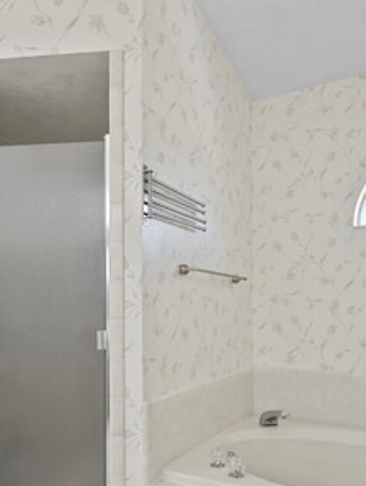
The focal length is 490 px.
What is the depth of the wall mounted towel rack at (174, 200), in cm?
207.4
